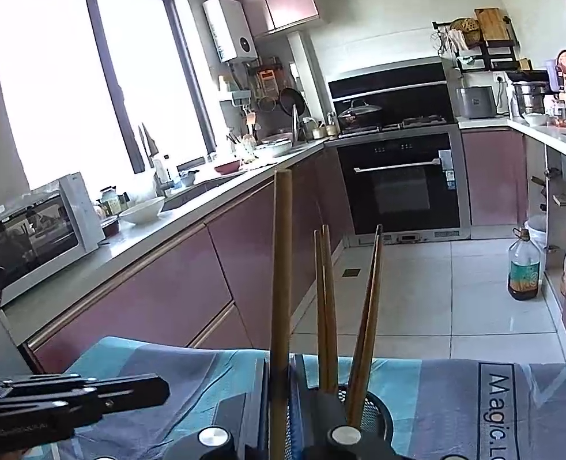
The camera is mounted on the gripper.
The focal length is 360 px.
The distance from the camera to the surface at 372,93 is 2330 mm.
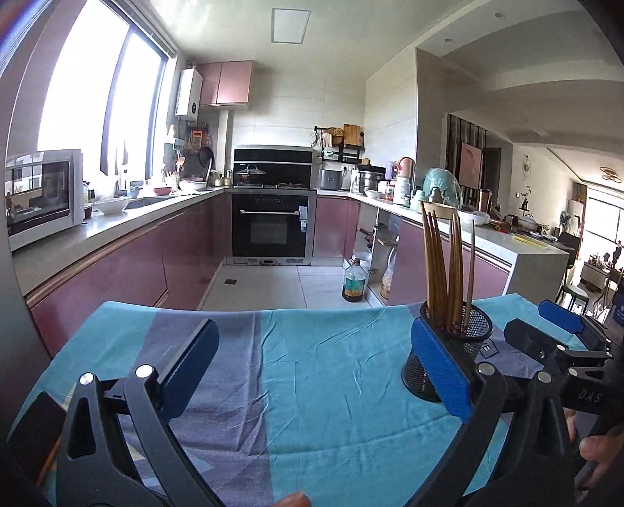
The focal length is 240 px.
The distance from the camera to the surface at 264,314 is 339 mm.
